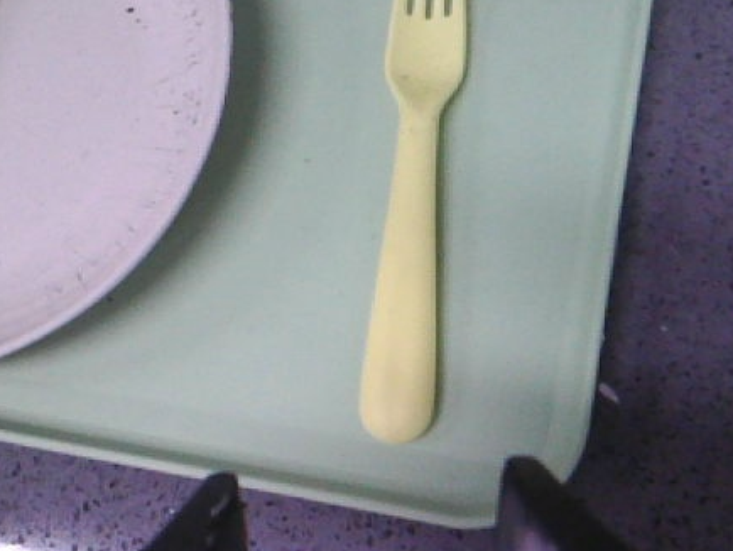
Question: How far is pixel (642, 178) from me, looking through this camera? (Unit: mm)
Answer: 261 millimetres

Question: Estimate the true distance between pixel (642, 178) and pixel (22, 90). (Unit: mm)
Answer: 201 millimetres

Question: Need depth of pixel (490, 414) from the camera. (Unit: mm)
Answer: 246 millimetres

